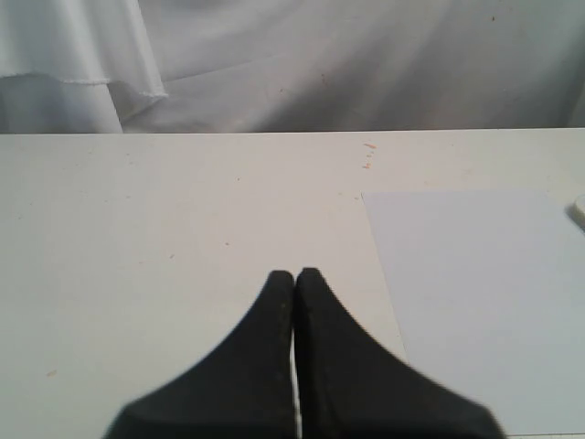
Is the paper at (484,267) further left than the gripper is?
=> No.
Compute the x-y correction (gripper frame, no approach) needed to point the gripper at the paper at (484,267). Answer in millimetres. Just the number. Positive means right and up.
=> (184, -141)
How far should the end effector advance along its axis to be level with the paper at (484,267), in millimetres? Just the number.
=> 282
